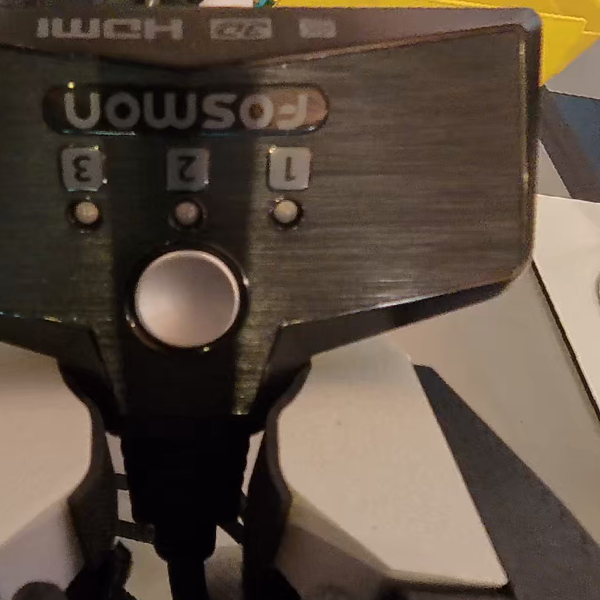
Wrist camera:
Question: From the camera, how far is the spot at pixel (352, 303)? Round it.
Answer: 0.08 m

Question: From the camera, how far is the spot at pixel (52, 304)? Round it.
Answer: 0.07 m

Question: From the camera, how far is the spot at pixel (359, 116)? Round it.
Answer: 0.08 m

Question: From the camera, how far is the spot at pixel (231, 79)? Round it.
Answer: 0.07 m

Question: From the camera, how far is the spot at pixel (418, 31)? Round it.
Answer: 0.08 m

